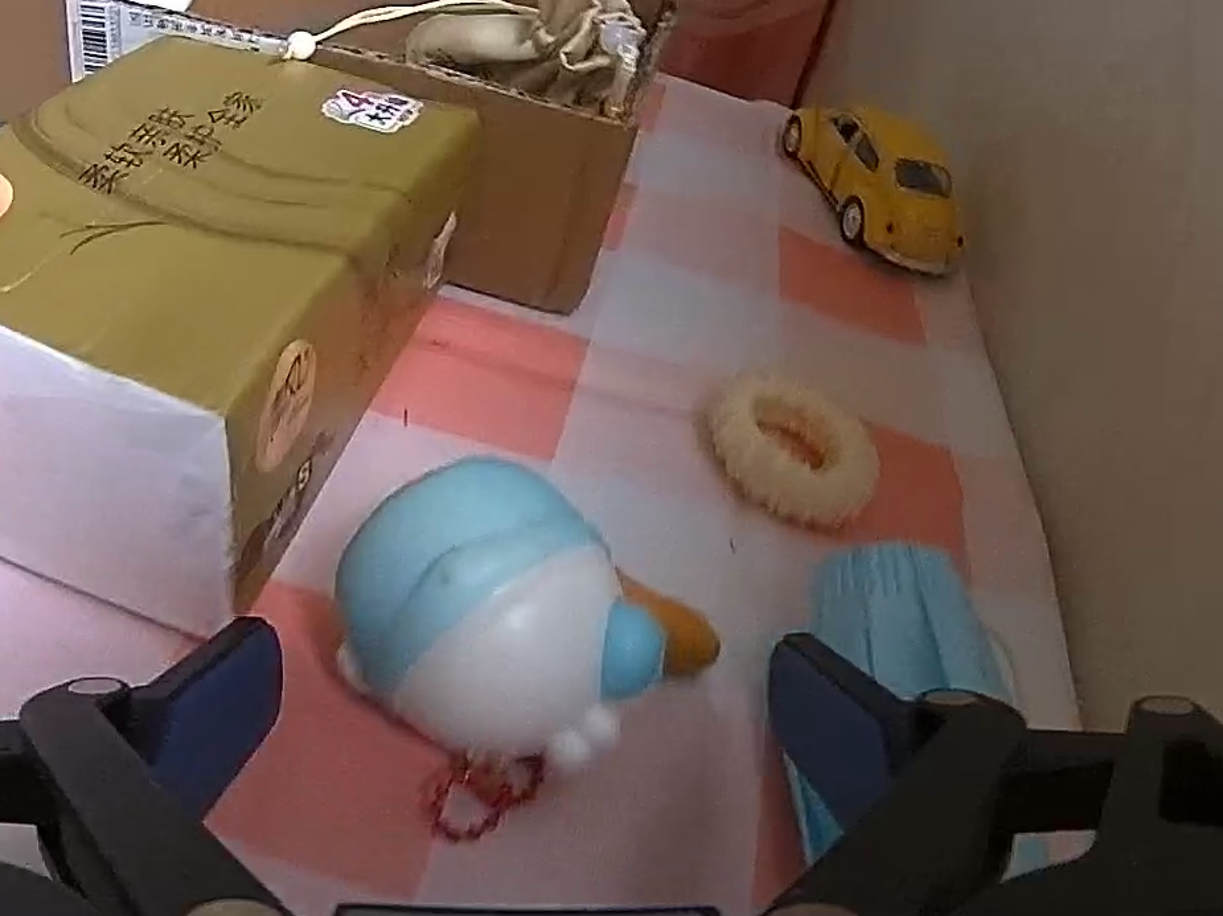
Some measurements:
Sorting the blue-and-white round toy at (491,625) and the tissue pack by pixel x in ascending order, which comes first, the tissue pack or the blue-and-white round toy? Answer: the tissue pack
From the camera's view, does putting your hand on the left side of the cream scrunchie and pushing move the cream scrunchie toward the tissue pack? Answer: no
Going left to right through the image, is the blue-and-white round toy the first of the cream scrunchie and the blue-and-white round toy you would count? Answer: yes
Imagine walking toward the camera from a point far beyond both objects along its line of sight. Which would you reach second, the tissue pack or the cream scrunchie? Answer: the tissue pack
